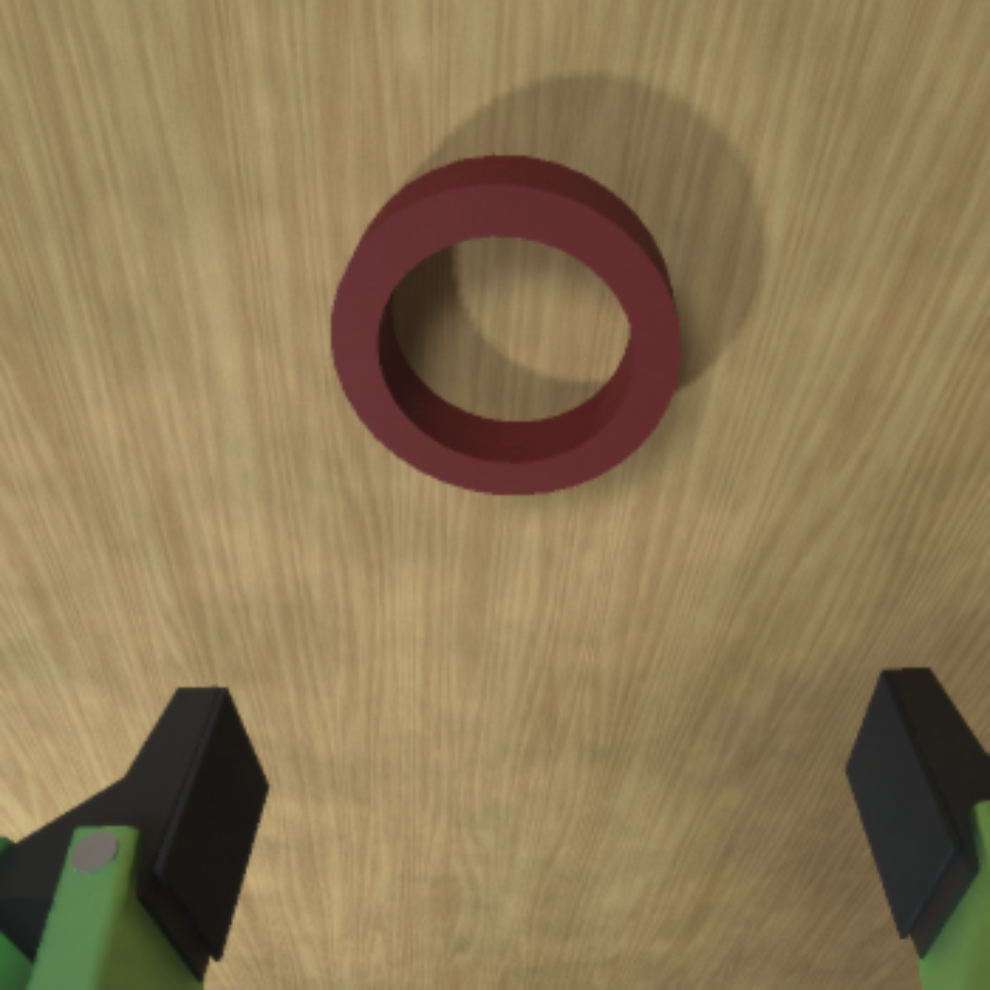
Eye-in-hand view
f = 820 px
### How far should the hand move laterally to line up with the roll of tape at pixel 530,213? Give it in cm. Use signs: + is right.
-0.4

### How far should the hand move laterally to line up with the spot at pixel 414,304? Give it in cm. Positive means right.
-4.2

### How far should the hand move laterally to line up with the spot at pixel 103,199? Give it in cm. Count right as positive.
-12.8

### how far do the fingers have to go forward to get to the roll of tape
Give it in cm.
14.7

### How far ahead of your fingertips is the spot at pixel 414,304, counting only the way the gripper faces? Give it in cm.
17.4

